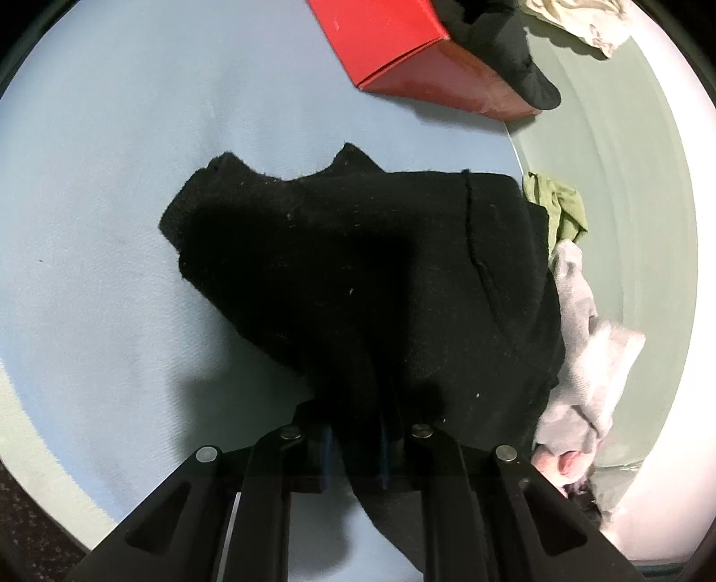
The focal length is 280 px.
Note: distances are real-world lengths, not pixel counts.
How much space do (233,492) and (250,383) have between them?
59 millimetres

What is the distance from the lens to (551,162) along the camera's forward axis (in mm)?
355

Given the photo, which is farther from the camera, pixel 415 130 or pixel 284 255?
pixel 415 130

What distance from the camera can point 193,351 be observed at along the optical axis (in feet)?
0.33

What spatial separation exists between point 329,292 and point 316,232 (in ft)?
0.09

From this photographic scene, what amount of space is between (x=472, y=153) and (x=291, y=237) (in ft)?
0.85

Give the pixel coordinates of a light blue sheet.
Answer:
[112,178]

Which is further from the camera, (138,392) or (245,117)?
(245,117)

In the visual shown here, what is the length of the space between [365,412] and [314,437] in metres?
0.04

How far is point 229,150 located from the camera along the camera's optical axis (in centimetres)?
11.3

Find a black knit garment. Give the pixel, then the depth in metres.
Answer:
[358,268], 0.129 metres

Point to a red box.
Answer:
(402, 53)

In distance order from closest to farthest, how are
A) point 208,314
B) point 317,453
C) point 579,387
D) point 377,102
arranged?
1. point 317,453
2. point 208,314
3. point 377,102
4. point 579,387

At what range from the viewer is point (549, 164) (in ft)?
1.18

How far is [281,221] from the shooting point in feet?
0.36

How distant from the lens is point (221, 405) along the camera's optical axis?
0.351 ft

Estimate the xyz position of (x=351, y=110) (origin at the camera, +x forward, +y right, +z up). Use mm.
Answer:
(159, -3, 132)

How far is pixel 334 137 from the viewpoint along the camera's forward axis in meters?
0.15

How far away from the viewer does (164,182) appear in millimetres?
94

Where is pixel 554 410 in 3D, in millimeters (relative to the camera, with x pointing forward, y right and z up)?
(332, 320, -179)
